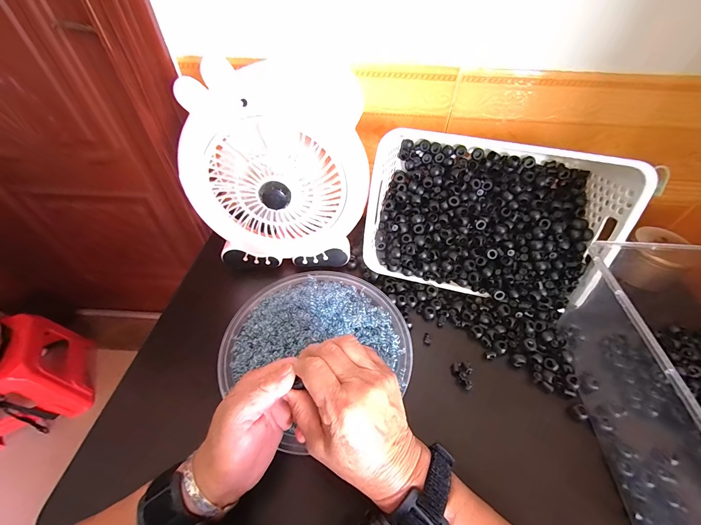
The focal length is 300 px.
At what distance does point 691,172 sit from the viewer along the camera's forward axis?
47.7 cm

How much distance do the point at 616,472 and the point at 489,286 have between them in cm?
23.3

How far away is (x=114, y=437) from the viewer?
0.358 meters

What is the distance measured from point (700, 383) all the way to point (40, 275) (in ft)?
6.137

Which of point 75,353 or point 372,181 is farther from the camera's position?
point 75,353

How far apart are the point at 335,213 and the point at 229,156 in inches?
6.21

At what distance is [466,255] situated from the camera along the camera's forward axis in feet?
1.444

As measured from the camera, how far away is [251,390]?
0.249 meters

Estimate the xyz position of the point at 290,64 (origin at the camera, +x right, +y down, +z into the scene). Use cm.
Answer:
(-11.2, -37.0, 55.8)

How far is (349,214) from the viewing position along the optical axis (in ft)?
1.446

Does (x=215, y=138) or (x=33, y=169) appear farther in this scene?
(x=33, y=169)

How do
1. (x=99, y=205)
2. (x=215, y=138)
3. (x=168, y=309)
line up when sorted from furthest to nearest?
(x=99, y=205)
(x=168, y=309)
(x=215, y=138)

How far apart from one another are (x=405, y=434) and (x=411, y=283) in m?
0.243

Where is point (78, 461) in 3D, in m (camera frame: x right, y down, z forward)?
(-0.293, 0.214, 0.322)

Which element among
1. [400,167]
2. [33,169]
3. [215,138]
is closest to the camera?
[215,138]

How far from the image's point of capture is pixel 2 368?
87.4cm

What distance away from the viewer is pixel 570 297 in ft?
1.320

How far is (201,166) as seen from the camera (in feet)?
1.260

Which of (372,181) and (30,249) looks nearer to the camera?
(372,181)

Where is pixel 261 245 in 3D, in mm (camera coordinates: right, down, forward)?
(-138, -26, 465)

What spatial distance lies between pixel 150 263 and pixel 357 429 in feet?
4.786

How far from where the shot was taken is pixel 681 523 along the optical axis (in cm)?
28.0

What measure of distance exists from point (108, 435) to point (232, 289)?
0.220 m
